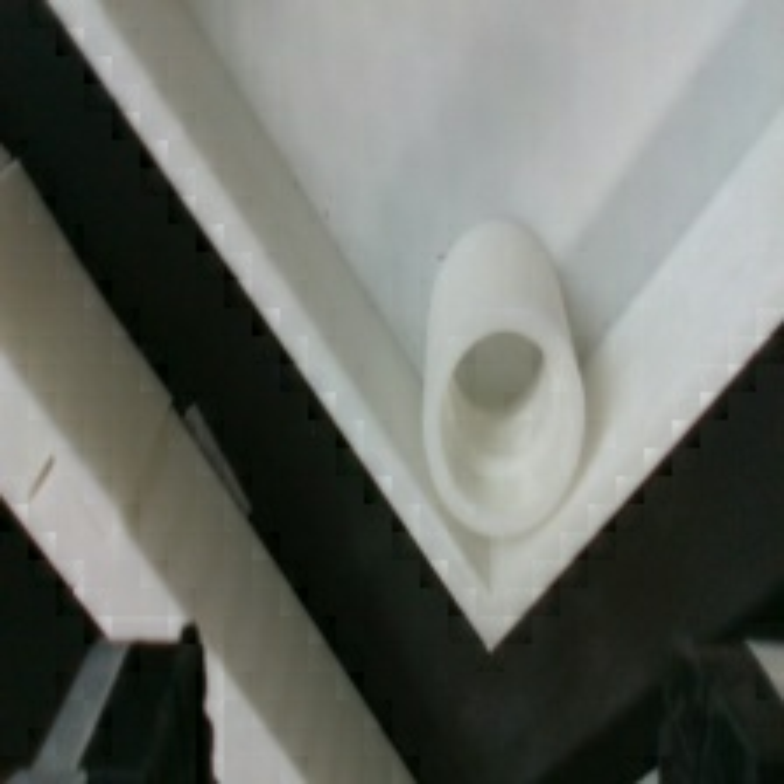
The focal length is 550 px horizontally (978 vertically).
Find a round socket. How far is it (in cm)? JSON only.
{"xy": [502, 414], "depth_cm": 13.4}
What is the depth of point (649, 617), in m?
0.16
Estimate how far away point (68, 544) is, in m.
0.14
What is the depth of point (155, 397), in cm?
14.7
